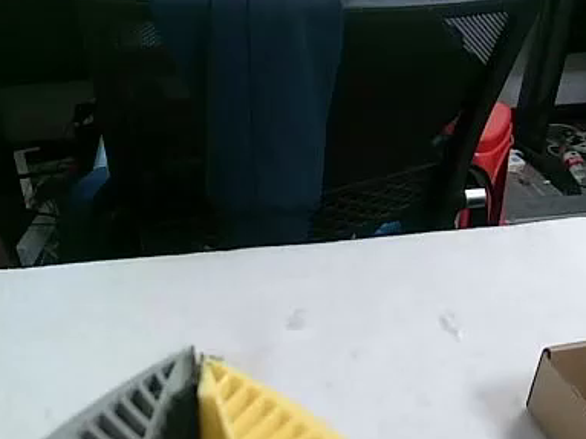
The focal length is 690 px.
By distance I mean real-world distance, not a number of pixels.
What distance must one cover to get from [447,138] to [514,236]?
0.267 meters

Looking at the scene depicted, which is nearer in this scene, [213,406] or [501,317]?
[213,406]

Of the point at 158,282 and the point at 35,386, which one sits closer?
the point at 35,386

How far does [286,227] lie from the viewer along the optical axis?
66.8cm

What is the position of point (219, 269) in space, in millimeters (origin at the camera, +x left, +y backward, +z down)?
(62, -578, 43)

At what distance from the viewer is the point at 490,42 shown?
0.757 meters

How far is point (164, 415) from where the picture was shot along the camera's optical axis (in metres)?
0.104

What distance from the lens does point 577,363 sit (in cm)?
42.8

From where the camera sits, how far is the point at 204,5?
1.932ft

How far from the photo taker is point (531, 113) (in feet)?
8.282

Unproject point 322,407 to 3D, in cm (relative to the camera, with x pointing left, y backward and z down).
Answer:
(-1.9, -44.9, 12.2)

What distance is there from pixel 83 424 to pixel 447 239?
54.6 cm

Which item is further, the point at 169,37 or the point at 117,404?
the point at 169,37

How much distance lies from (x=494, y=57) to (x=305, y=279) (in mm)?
376

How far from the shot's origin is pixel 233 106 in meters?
0.612

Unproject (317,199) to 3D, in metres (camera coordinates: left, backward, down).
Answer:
(-0.023, -0.668, -0.019)

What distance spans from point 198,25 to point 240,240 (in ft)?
0.684

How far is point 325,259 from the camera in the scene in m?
0.593

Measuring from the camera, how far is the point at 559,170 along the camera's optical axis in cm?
230.4

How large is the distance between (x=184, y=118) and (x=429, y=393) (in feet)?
1.159

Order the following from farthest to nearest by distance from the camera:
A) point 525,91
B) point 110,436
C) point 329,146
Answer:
point 525,91
point 329,146
point 110,436

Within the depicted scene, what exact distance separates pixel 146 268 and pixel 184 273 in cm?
3.4

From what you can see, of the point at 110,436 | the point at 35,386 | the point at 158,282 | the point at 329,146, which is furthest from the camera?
the point at 329,146
